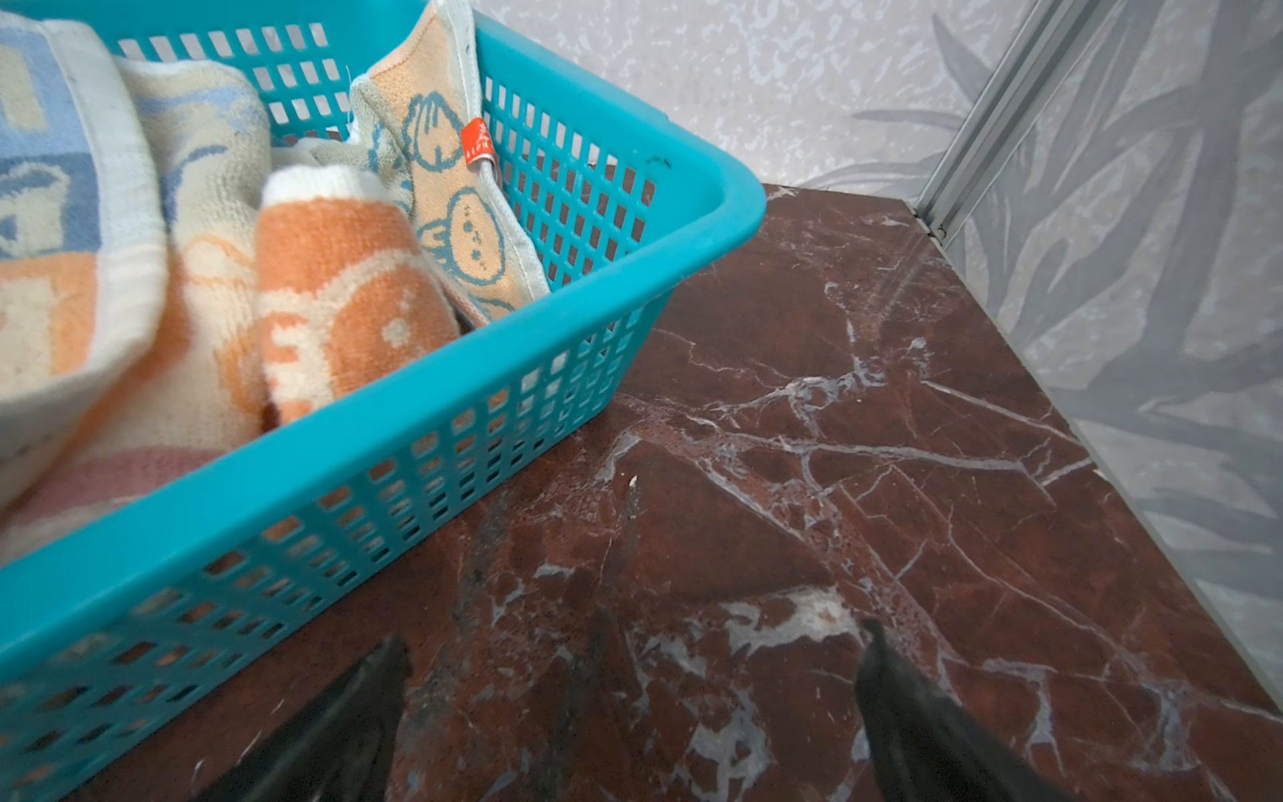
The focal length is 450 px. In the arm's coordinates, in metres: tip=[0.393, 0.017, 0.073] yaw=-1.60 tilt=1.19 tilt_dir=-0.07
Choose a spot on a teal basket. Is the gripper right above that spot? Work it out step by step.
Teal basket: pixel (625, 179)
Spot straight below the gripper: (599, 718)
Gap right in the image ≈ -0.001 m
Gap up in the image ≈ 0.156 m
Image right, in the arm's axes = (cos(yaw), sin(yaw)) = (cos(-1.60), sin(-1.60)) = (-0.029, -1.000)
Image up, in the arm's axes = (-sin(yaw), cos(yaw)) = (1.000, -0.029)
Move = gap right × image right + gap up × image up = -0.001 × (-0.029, -1.000) + 0.156 × (1.000, -0.029) = (0.156, -0.004) m
New position = tip + move = (0.393, 0.017) + (0.156, -0.004) = (0.549, 0.013) m
Length of the move = √(0.156² + (-0.004)²) = 0.156 m
Lined up (within 0.02 m)? 0.156 ≥ 0.02, so no
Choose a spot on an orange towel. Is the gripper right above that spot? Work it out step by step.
Orange towel: pixel (354, 310)
Spot straight below the gripper: (599, 718)
Gap right in the image ≈ -0.062 m
Gap up in the image ≈ 0.055 m
Image right, in the arm's axes = (cos(yaw), sin(yaw)) = (cos(-1.60), sin(-1.60)) = (-0.029, -1.000)
Image up, in the arm's axes = (-sin(yaw), cos(yaw)) = (1.000, -0.029)
Move = gap right × image right + gap up × image up = -0.062 × (-0.029, -1.000) + 0.055 × (1.000, -0.029) = (0.057, 0.060) m
New position = tip + move = (0.393, 0.017) + (0.057, 0.060) = (0.450, 0.077) m
Length of the move = √(0.057² + 0.060²) = 0.083 m
Lined up (within 0.02 m)? 0.083 ≥ 0.02, so no
